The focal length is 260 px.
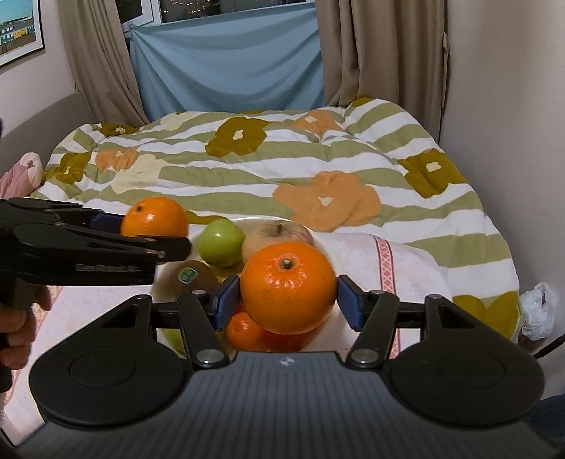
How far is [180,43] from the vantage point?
119.3 centimetres

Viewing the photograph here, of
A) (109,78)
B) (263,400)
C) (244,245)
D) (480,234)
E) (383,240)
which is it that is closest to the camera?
(263,400)

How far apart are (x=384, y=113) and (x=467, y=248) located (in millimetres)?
658

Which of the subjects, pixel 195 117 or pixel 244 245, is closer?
pixel 244 245

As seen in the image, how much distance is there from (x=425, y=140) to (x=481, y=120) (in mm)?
300

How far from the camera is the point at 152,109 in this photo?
144.8 cm

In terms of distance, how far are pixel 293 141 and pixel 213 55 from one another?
899mm

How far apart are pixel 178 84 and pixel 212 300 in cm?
163.8

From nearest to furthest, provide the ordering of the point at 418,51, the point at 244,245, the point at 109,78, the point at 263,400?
the point at 263,400
the point at 244,245
the point at 418,51
the point at 109,78

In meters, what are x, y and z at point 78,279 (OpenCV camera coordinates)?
(-0.101, 0.030, 0.096)

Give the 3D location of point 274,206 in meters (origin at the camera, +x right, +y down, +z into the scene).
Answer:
(-0.029, -0.032, 0.674)

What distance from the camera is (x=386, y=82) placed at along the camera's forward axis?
40.41 inches

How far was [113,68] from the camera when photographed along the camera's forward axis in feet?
3.666

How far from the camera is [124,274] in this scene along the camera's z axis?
0.118m

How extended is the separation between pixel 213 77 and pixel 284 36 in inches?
18.47

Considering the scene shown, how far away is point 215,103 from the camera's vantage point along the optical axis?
142.6 centimetres

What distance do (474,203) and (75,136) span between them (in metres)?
1.720

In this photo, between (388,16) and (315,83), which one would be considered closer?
(388,16)

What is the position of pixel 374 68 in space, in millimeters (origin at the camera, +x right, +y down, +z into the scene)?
(382, -654, 969)

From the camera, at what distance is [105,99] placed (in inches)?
49.21

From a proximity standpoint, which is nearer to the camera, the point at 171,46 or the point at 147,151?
the point at 147,151

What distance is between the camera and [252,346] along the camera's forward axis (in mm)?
209

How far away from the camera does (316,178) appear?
2.465 ft
